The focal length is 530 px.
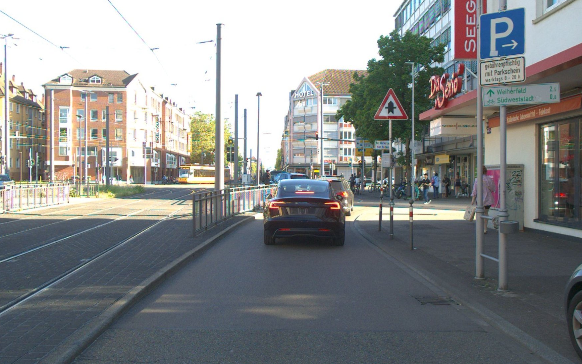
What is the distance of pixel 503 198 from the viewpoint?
568 inches

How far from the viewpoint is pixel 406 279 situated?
26.9 ft

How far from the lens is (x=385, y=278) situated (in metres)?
8.16

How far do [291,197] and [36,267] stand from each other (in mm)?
5072

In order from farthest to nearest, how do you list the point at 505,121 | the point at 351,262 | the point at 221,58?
the point at 221,58, the point at 505,121, the point at 351,262

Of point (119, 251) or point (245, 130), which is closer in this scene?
point (119, 251)

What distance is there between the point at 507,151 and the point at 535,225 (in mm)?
2517

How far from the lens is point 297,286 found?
24.8 feet

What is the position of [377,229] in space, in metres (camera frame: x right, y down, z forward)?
(2.44, 1.29, 15.09)

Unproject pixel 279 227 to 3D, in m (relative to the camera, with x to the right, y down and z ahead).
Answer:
(-0.24, 0.91, 11.29)

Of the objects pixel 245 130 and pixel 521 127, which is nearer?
pixel 521 127

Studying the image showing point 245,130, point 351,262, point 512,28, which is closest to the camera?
point 512,28

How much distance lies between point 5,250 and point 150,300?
517cm

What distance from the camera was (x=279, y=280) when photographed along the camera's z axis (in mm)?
8036

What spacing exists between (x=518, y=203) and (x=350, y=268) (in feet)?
24.2

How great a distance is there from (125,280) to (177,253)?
94.9 inches

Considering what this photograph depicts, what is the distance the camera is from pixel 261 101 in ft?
72.7

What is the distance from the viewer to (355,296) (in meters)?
6.95

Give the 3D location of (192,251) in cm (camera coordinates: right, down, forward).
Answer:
(-185, 125, 1010)

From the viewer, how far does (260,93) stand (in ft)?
72.5

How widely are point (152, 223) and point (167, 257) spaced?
7386 millimetres

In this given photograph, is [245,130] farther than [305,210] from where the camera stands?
Yes

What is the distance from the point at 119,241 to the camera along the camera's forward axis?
11702mm
